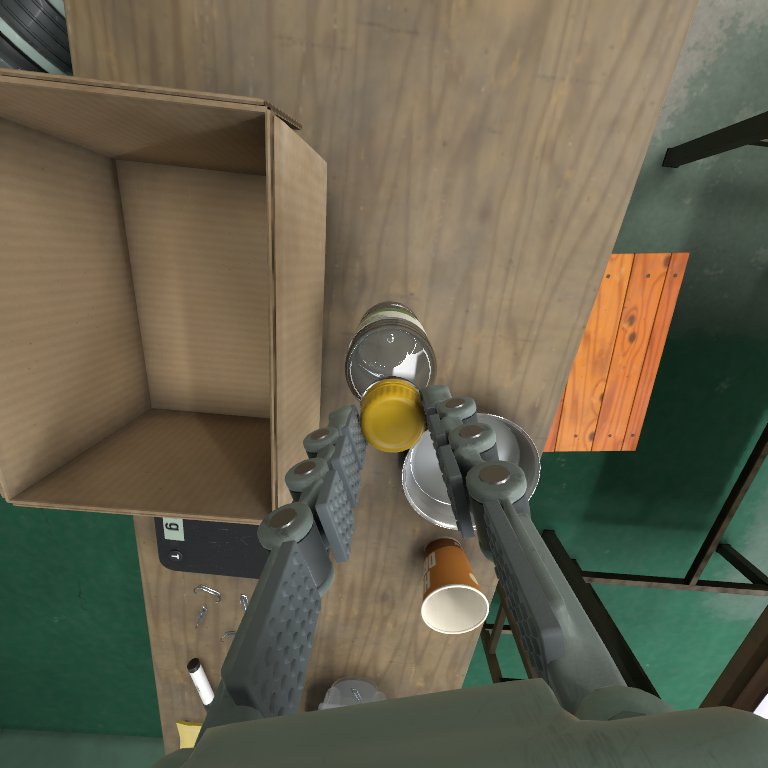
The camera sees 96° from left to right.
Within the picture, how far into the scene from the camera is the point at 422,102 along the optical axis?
11.58 inches

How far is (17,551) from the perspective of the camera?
1.450 m

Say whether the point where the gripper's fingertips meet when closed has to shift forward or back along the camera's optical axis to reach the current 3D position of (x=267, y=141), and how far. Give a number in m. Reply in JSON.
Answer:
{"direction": "forward", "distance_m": 0.019}

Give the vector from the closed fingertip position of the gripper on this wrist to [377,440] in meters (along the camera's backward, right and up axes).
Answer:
(-0.013, -0.007, -0.004)

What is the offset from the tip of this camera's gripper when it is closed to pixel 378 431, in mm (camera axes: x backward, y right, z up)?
(-11, -7, 0)

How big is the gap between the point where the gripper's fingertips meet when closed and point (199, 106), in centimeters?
18.0

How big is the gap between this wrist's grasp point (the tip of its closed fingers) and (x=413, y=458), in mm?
263

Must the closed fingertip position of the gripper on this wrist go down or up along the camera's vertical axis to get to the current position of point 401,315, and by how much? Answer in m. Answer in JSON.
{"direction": "up", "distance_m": 0.074}

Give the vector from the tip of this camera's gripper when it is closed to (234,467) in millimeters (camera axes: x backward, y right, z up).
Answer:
(-152, -134, -50)

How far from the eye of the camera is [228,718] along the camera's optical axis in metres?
0.058

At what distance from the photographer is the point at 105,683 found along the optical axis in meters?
1.749

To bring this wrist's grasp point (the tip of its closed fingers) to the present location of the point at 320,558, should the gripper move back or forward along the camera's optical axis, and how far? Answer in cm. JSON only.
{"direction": "back", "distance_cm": 5.3}

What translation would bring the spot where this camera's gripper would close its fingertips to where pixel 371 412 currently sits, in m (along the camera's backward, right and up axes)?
(-0.007, -0.010, 0.010)

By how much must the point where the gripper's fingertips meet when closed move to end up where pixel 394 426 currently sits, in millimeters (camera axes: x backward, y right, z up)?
(-10, 1, 3)

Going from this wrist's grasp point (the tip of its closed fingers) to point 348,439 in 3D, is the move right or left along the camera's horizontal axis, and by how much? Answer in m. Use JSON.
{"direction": "left", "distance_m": 0.019}

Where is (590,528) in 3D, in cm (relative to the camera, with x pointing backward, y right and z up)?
(-140.3, 84.3, -59.0)

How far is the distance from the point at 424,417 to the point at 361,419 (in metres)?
0.029

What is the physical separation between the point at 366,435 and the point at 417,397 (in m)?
0.030

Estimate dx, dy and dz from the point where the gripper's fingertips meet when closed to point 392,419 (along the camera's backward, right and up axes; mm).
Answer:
(-9, 0, 6)

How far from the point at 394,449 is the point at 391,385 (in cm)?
3.0
